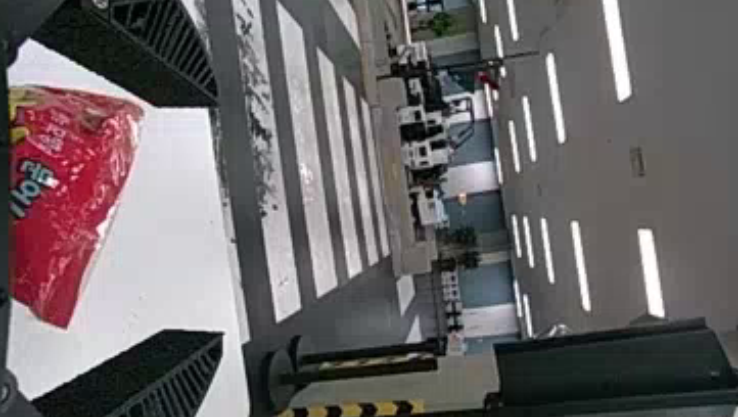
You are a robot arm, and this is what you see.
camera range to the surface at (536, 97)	24.5ft
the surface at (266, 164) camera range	9.1ft
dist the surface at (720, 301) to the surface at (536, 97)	17.5ft
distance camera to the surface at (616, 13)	12.5ft
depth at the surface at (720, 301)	9.1ft
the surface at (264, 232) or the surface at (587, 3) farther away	The surface at (587, 3)
